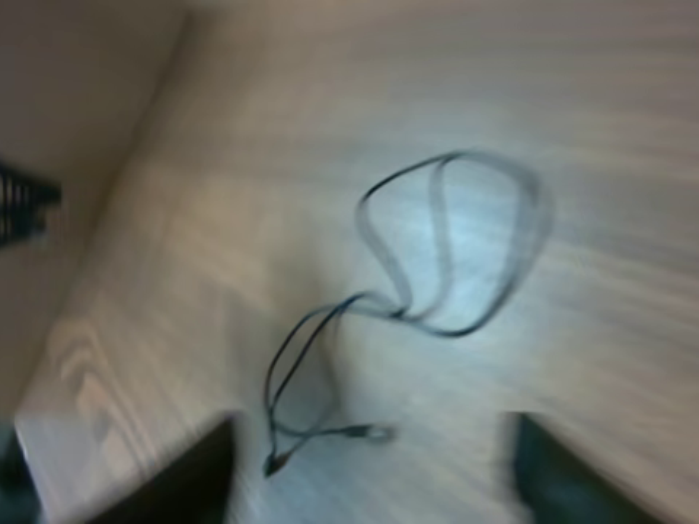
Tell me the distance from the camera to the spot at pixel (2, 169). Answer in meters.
Roughly 0.336 m.

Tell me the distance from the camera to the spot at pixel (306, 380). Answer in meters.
Roughly 0.416 m.

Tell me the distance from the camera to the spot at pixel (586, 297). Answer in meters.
Roughly 0.280 m.

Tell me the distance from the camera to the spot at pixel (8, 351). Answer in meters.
Roughly 0.832 m.

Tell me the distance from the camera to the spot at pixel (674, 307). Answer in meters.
Roughly 0.247 m.

